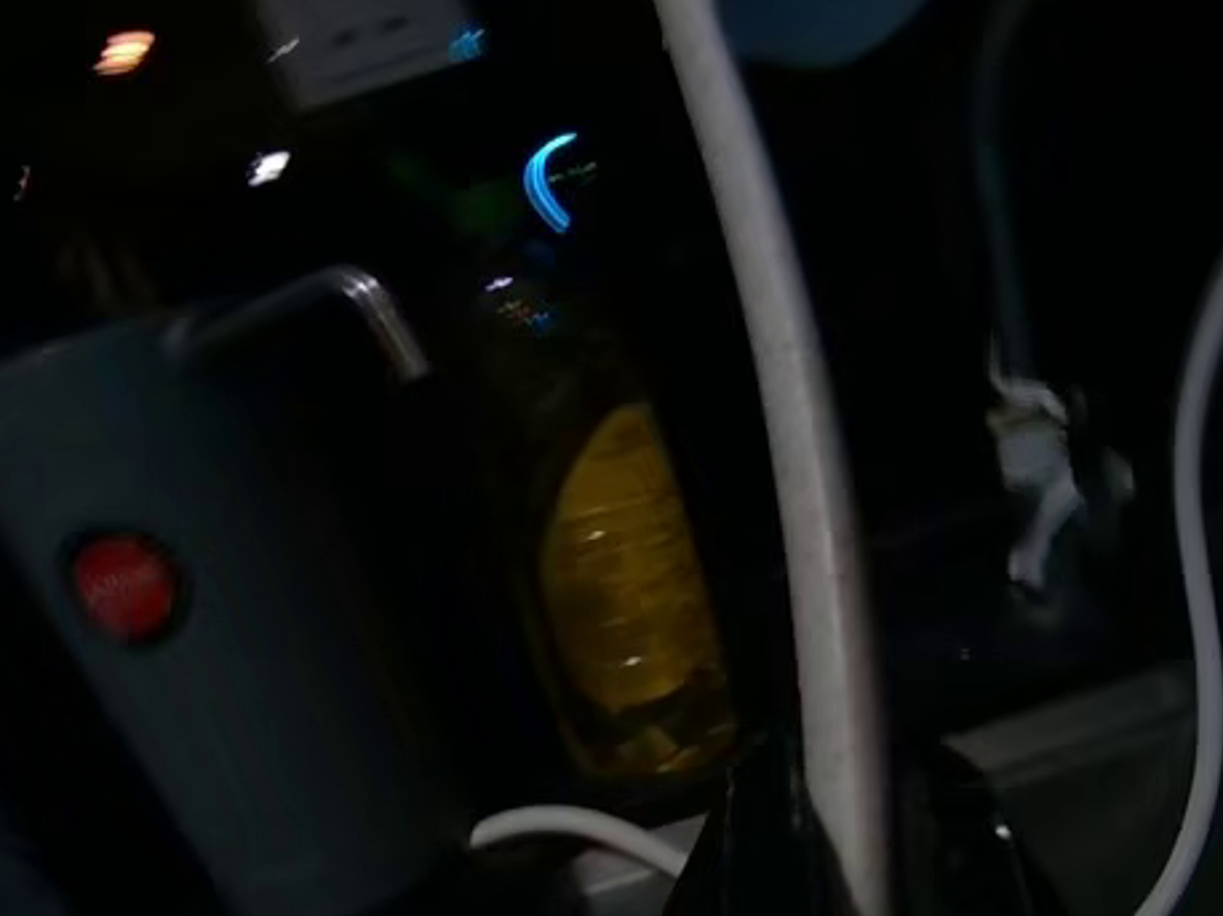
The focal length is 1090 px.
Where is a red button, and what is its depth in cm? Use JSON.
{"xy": [124, 578], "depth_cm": 35.3}
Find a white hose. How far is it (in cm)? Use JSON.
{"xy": [546, 818], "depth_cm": 44.0}
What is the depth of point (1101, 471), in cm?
44.3
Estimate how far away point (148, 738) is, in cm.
37.8
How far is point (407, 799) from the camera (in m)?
0.42
